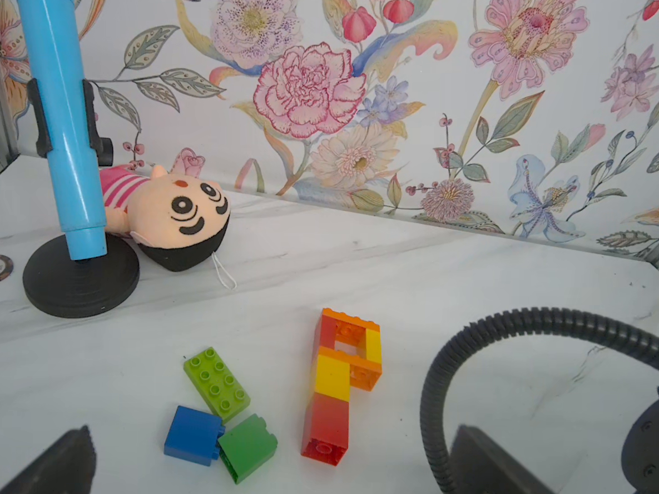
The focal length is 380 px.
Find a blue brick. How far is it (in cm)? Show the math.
Pixel: (196, 431)
Opposite edges: (169, 429), (217, 442)
Size in pixels = √((217 − 169)² + (442 − 429)²) = 50 px
Actual size ≈ 3.9 cm
Distance = focal length × actual size / size in pixels = 380 × 3.9 / 50 = 29.6 cm
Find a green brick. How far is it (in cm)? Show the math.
Pixel: (225, 396)
Opposite edges: (196, 356), (237, 413)
Size in pixels = √((237 − 196)² + (413 − 356)²) = 70 px
Actual size ≈ 6.1 cm
Distance = focal length × actual size / size in pixels = 380 × 6.1 / 70 = 33.1 cm
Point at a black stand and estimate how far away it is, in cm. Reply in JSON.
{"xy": [73, 290], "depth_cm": 37.5}
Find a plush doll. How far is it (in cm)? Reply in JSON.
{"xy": [166, 209], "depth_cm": 39.0}
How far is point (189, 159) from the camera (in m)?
0.602
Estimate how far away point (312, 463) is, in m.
0.317
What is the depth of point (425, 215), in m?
0.678
